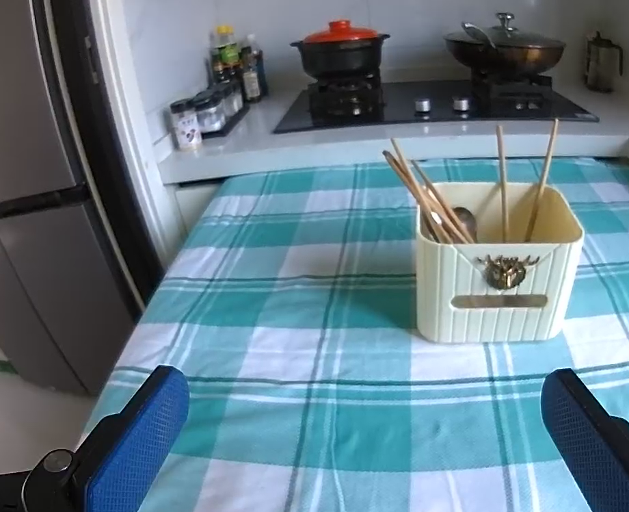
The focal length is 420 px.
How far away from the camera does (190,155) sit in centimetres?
87.7

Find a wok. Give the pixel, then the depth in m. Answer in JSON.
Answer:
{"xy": [503, 51], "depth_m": 0.799}

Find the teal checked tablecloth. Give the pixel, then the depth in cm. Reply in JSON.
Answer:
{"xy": [366, 448], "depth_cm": 33.3}

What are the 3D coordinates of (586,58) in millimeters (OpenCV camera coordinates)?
(882, -660, 1069)

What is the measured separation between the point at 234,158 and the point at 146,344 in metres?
0.474

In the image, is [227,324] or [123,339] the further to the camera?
[123,339]

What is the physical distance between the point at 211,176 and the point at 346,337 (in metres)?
0.550

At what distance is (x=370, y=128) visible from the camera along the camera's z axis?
844 millimetres

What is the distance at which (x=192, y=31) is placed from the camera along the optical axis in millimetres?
1013

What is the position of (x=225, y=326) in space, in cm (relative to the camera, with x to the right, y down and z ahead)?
(-10.7, 8.3, 49.3)

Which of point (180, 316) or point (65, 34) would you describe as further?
point (65, 34)

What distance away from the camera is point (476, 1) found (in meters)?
1.058

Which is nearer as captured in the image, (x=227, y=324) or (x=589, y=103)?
(x=227, y=324)

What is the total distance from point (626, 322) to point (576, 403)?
0.416 metres

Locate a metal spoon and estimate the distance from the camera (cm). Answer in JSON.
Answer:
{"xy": [465, 222], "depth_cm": 44.9}

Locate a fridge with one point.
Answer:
(4, 126)

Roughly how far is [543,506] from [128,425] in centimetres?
31.3

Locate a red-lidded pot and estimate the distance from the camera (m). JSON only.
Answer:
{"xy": [342, 48], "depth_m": 0.906}

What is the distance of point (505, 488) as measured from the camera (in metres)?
0.272

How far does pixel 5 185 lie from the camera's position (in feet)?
2.872

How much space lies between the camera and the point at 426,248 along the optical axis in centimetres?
36.3

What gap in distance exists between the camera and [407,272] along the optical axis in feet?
1.723

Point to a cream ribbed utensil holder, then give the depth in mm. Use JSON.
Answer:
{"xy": [496, 287], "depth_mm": 361}
